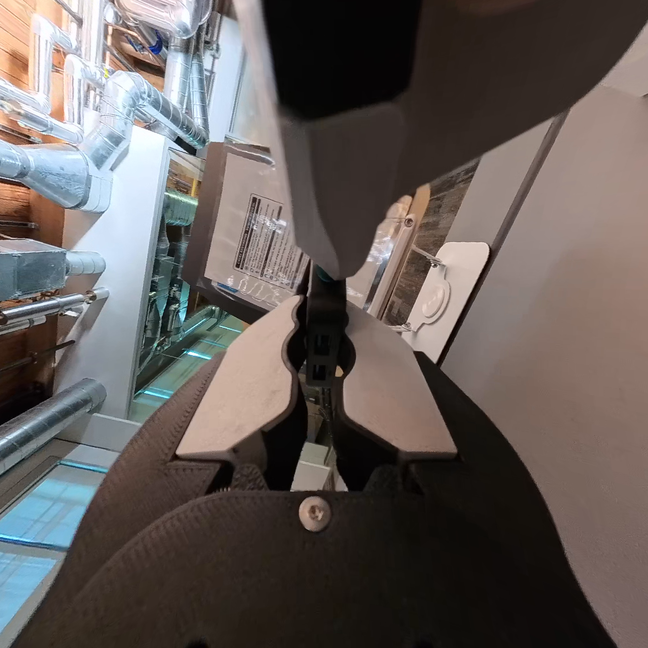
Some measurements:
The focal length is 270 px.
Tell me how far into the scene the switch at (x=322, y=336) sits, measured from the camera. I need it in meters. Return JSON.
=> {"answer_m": 0.101}
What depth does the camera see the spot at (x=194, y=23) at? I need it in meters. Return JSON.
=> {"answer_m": 2.332}
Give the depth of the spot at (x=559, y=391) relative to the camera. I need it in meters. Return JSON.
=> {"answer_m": 0.252}
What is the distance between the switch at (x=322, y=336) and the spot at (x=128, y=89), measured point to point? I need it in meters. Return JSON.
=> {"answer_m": 3.052}
